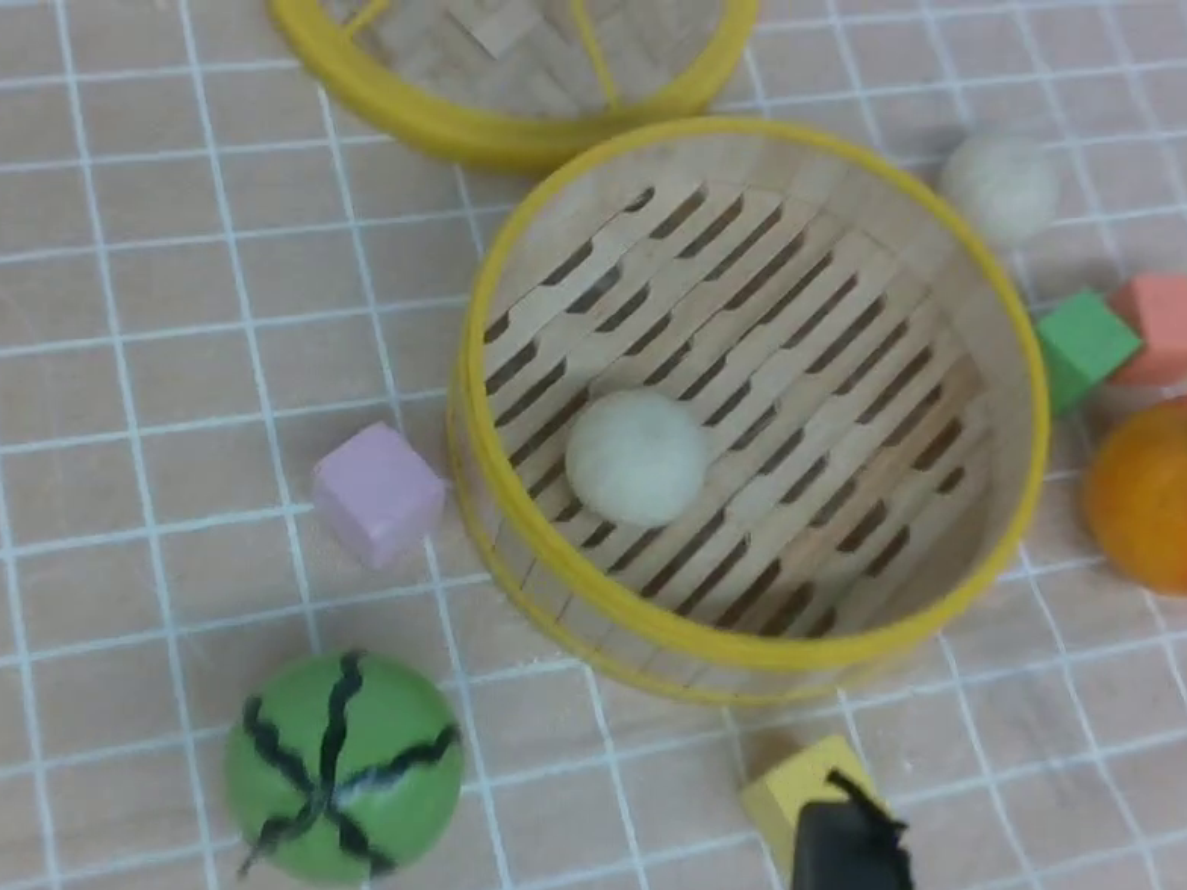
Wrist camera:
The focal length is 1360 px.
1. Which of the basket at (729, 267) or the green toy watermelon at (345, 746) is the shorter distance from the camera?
the green toy watermelon
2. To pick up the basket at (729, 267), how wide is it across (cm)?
20.8 centimeters
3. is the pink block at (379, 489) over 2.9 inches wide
no
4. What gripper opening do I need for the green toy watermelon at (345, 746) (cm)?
7.2 centimeters
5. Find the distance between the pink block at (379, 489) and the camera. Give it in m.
0.474 meters
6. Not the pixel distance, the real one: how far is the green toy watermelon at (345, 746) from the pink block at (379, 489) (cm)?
10.5 centimeters
